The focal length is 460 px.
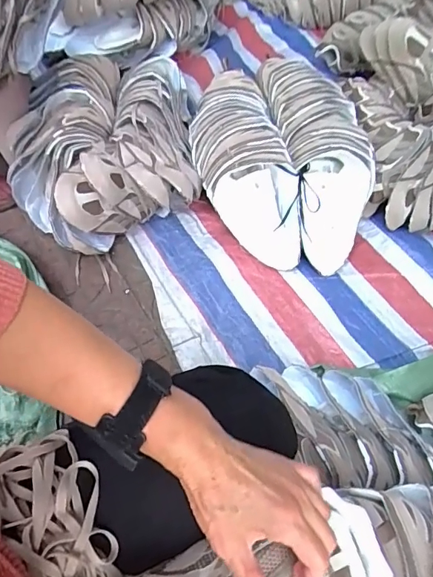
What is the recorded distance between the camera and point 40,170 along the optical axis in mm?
933

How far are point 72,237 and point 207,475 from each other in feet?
2.192

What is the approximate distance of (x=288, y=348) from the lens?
2.882ft

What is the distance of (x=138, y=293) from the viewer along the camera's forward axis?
931mm

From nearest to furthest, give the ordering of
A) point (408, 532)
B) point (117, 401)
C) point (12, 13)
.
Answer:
point (117, 401) → point (408, 532) → point (12, 13)

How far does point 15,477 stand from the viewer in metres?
0.398

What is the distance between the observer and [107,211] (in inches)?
34.59

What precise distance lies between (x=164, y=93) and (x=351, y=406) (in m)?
0.706

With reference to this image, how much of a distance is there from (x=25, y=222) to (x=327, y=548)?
3.023 feet

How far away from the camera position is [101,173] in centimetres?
83.4

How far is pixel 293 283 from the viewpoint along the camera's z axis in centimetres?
93.5

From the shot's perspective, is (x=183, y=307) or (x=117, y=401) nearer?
(x=117, y=401)

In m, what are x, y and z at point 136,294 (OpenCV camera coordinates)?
(-0.161, 0.011, 0.931)

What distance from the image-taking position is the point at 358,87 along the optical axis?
0.965 m

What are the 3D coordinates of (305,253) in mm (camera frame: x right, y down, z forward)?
(178, -70, 916)

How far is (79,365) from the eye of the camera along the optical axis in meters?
0.311

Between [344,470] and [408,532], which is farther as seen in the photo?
[344,470]

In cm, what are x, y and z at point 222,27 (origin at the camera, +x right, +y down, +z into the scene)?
(1.8, -73.0, 128.7)

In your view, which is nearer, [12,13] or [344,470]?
[344,470]

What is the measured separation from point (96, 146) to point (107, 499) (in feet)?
2.323

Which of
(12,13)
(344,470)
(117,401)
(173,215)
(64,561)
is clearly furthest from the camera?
(173,215)

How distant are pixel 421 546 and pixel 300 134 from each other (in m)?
0.714

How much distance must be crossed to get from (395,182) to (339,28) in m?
0.486
